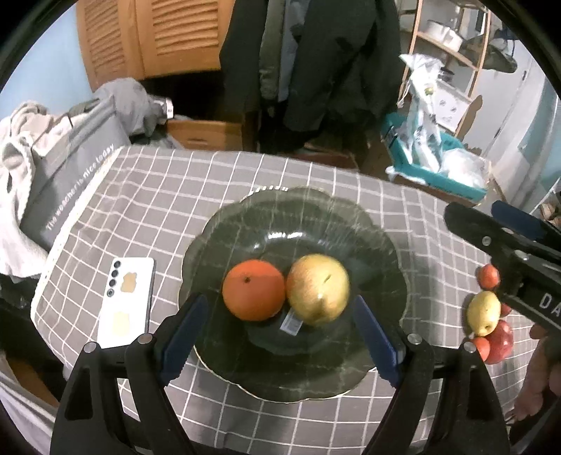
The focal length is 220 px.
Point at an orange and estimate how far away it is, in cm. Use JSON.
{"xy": [254, 286], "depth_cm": 19.9}
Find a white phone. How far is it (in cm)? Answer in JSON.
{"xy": [127, 294], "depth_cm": 21.8}
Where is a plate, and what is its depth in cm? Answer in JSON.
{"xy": [277, 226], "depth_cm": 28.5}
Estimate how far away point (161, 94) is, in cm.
64.9
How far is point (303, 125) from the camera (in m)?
0.483
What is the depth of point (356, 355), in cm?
20.6
